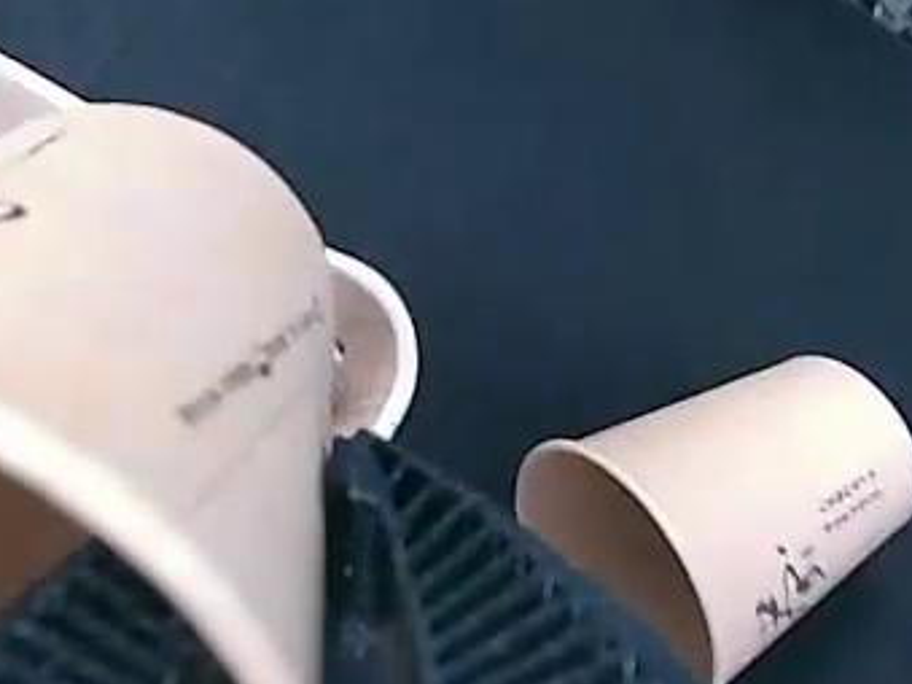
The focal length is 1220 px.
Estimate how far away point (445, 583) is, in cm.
10.5
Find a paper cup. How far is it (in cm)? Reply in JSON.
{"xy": [719, 510], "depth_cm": 27.8}
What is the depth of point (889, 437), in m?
0.307
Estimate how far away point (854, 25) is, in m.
0.407
